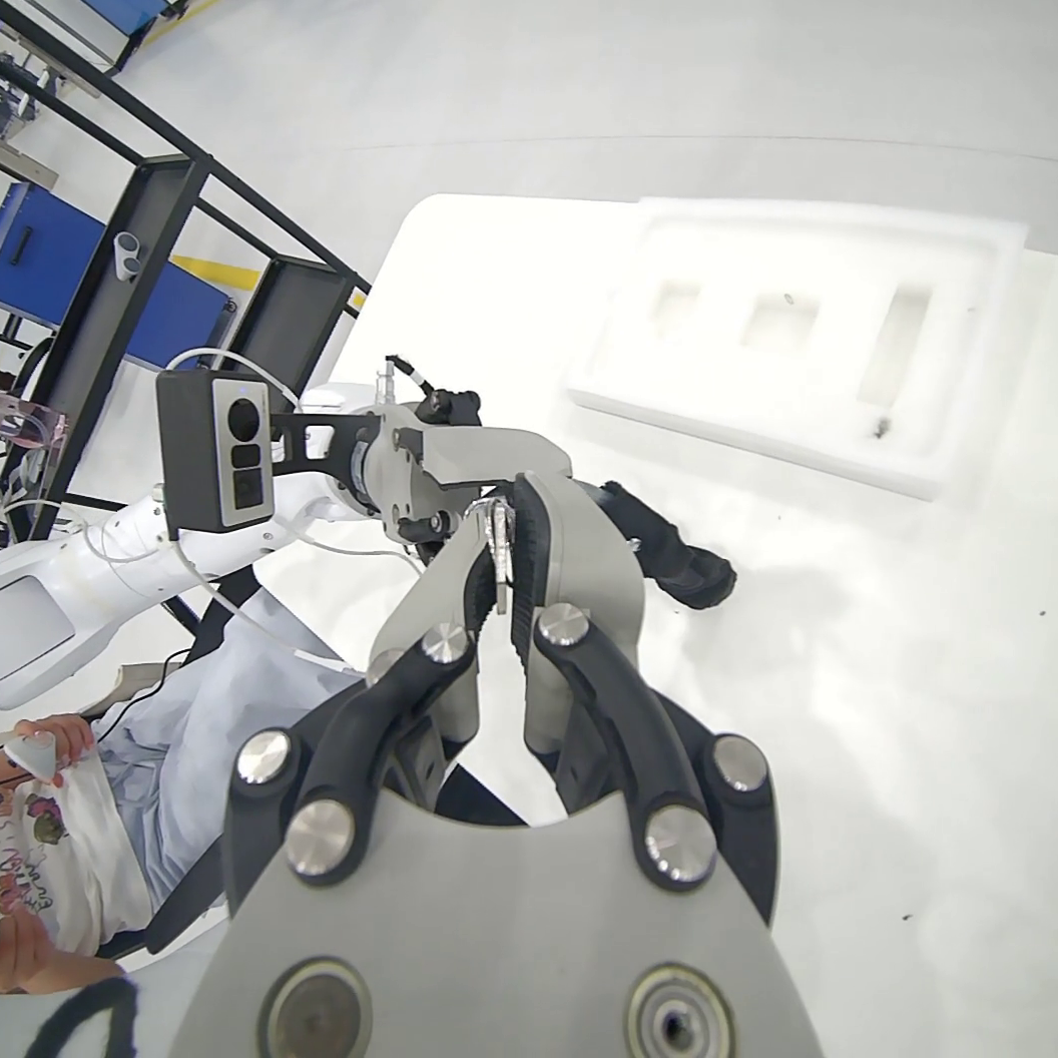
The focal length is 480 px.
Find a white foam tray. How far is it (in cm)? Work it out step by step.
Location: (826, 336)
Edge pixels: (628, 267), (980, 364)
Span in pixels = √((980 - 628)² + (364 - 267)²) = 365 px
Physical span ≈ 29.1 cm
Depth = focal length × physical span / span in pixels = 480 × 29.1 / 365 = 38.3 cm
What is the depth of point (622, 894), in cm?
5.2
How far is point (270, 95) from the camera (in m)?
2.429
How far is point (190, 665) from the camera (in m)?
0.738
